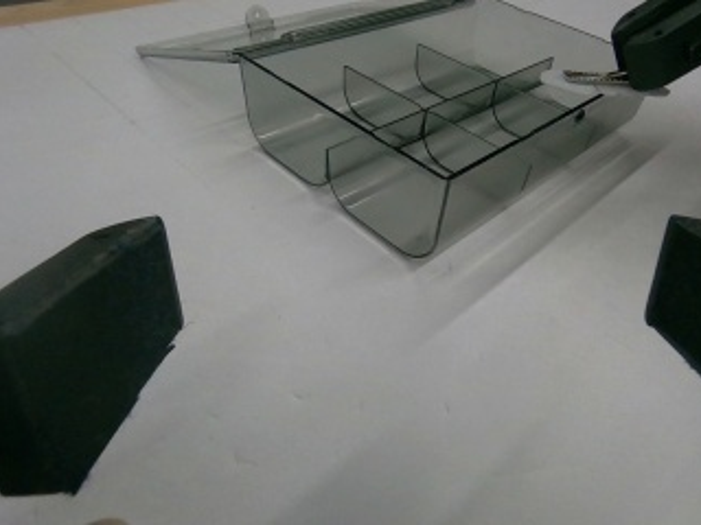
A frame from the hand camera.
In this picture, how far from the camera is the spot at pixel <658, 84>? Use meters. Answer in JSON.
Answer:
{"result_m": 0.174}
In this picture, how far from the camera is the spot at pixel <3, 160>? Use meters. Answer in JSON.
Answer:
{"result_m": 0.220}
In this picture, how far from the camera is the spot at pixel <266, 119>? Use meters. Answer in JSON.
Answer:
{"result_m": 0.218}
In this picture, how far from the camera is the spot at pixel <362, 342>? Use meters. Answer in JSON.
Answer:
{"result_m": 0.159}
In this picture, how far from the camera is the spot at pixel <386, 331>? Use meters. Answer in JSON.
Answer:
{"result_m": 0.163}
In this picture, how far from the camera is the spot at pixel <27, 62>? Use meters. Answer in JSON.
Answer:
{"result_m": 0.287}
